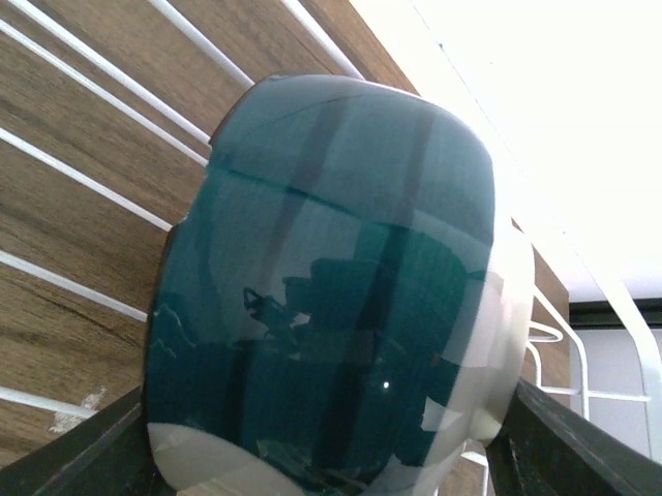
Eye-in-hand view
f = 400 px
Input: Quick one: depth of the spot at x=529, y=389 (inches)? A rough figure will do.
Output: 3 inches
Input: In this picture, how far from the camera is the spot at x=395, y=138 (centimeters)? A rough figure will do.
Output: 7 centimeters
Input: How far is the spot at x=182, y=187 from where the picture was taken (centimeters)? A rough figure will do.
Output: 17 centimeters
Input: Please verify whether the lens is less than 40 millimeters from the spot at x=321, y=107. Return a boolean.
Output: false
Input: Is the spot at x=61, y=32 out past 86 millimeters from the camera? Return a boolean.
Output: true
